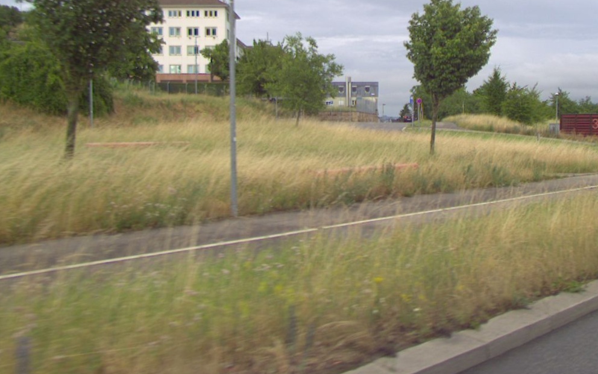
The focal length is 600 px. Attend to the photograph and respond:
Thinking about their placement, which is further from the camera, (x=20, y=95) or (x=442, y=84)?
(x=20, y=95)

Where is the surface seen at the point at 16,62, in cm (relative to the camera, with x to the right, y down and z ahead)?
(-1651, -707, 3589)

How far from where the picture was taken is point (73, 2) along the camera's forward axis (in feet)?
40.9

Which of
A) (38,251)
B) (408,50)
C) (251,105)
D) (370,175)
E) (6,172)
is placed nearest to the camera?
(38,251)

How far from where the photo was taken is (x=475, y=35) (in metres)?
20.7

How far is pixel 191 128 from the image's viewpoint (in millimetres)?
27328

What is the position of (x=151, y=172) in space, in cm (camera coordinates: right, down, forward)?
(-271, -28, 1126)

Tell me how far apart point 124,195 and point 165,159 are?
152 inches

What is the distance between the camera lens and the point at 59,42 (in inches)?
493

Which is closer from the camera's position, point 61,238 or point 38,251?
point 38,251

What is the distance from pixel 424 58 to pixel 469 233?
1406cm

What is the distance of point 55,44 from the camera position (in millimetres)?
13204

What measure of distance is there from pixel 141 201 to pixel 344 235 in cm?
389

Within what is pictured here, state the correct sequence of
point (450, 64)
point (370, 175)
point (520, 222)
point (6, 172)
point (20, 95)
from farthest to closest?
point (20, 95)
point (450, 64)
point (370, 175)
point (6, 172)
point (520, 222)

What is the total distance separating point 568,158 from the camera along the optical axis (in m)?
22.2

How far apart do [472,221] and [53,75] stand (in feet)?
109

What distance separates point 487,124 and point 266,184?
47.8m

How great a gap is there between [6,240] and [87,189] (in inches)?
63.5

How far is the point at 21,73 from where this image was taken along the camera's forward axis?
3559 centimetres

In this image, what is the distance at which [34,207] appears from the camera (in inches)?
368

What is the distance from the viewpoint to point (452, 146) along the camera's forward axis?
24412mm

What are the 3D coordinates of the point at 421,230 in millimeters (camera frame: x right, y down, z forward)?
(1821, 614, 8789)
